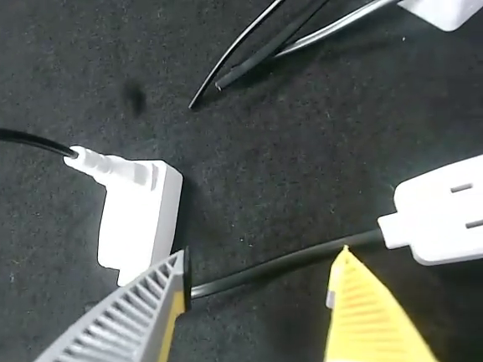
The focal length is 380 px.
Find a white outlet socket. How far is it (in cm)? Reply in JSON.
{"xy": [447, 216], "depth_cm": 11.9}
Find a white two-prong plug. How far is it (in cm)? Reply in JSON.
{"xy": [137, 218], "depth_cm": 16.1}
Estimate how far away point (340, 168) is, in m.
0.154
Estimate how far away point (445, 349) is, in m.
0.125
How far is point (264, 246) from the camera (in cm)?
15.6
